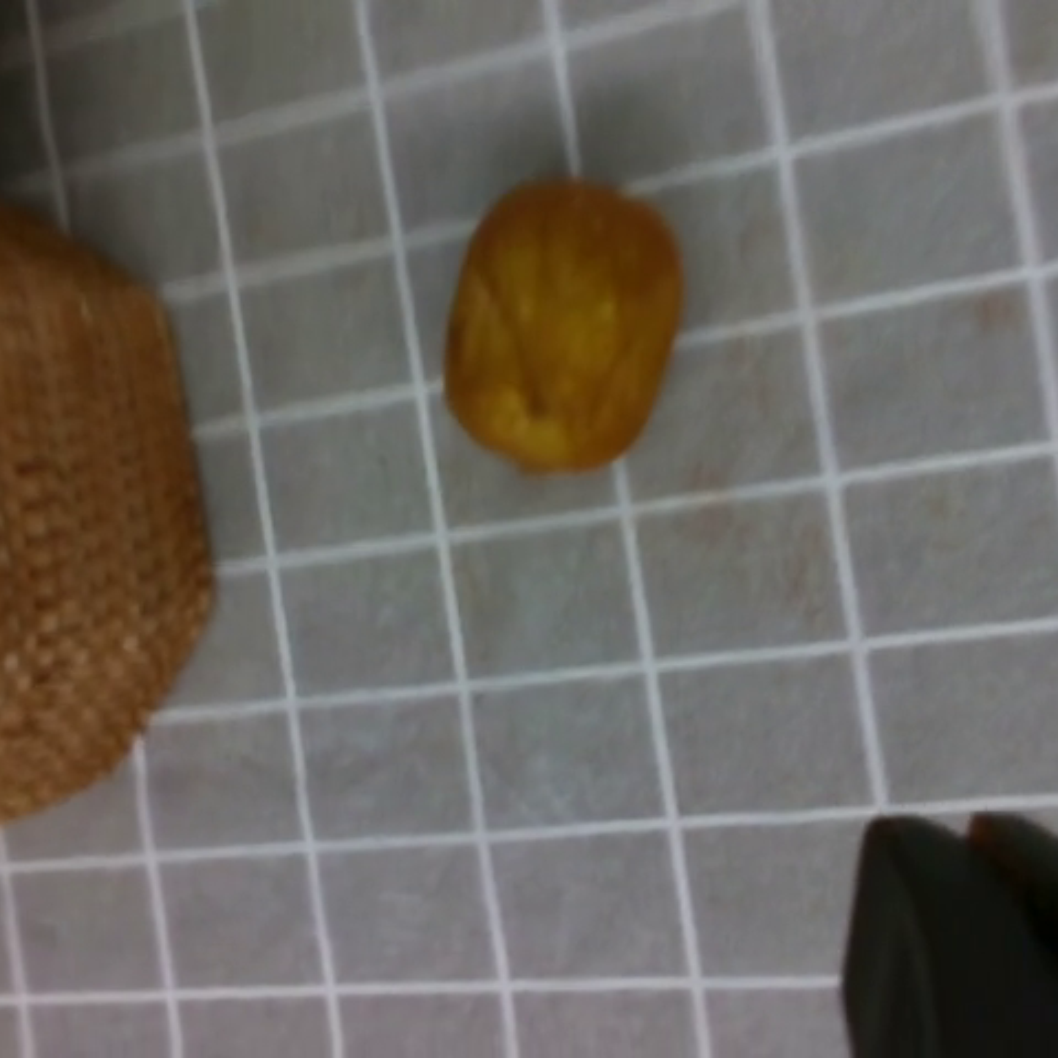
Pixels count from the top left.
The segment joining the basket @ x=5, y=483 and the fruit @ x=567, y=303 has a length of 126 mm.
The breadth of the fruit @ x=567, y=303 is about 50 mm.
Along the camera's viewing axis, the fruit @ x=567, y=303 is 290 mm out.
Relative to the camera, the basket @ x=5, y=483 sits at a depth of 277 mm.
